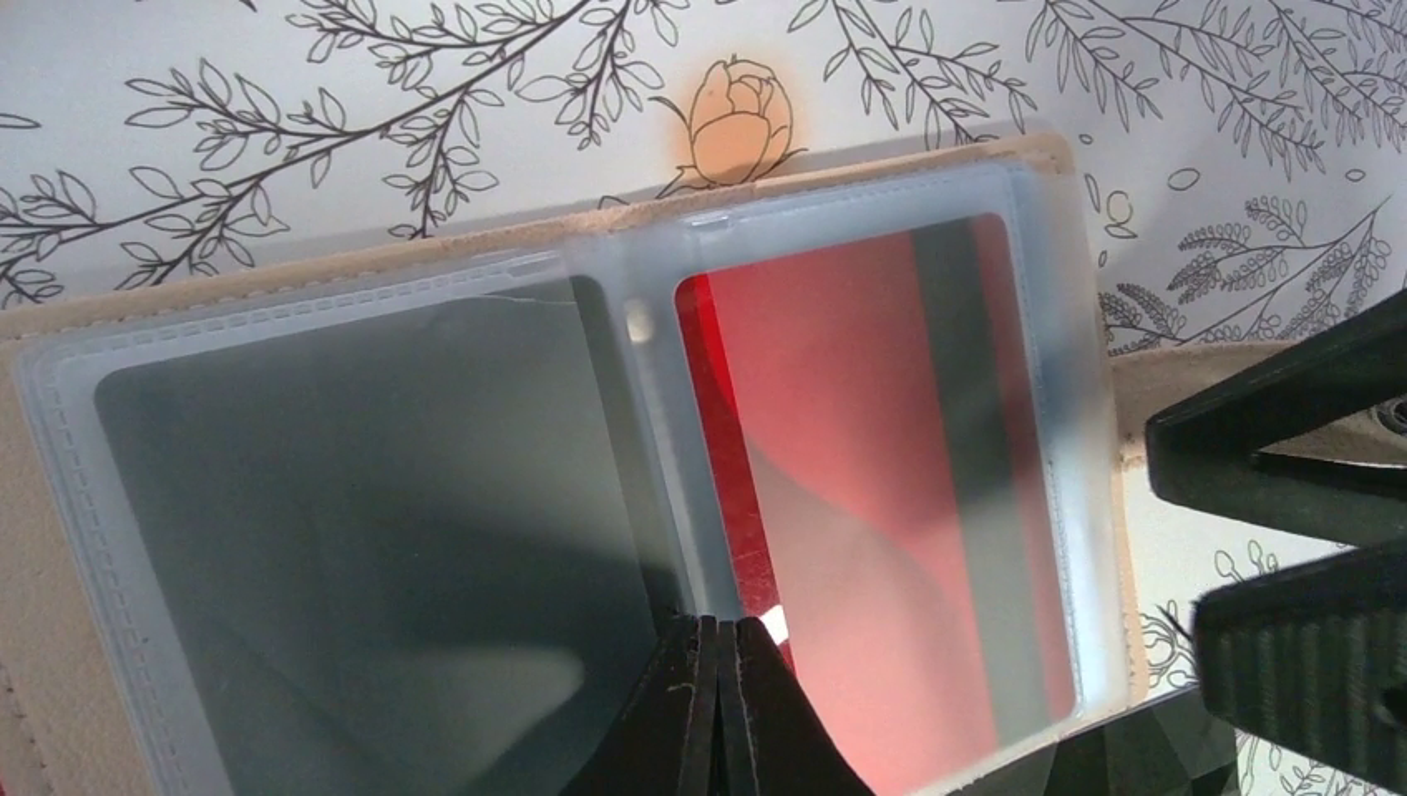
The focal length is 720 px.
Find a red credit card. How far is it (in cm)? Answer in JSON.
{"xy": [856, 352], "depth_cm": 10.3}
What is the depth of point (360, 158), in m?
0.091
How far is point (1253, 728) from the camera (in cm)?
8.0
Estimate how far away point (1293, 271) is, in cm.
14.3
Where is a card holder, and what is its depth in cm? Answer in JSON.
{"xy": [412, 471], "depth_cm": 8.3}
